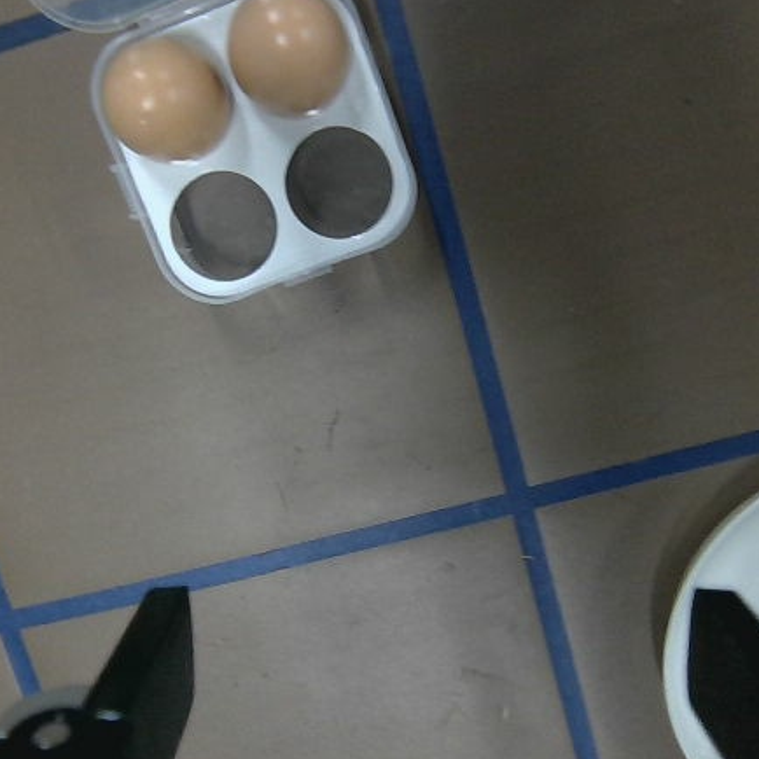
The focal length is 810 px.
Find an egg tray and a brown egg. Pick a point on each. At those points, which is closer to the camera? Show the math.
Egg tray: at (317, 186), depth ≈ 31.8 cm
Brown egg: at (289, 46), depth ≈ 26.1 cm
Comparison: 26.1 < 31.8
Closer: brown egg
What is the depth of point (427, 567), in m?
0.35
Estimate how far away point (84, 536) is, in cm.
35.4
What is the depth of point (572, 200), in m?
0.32
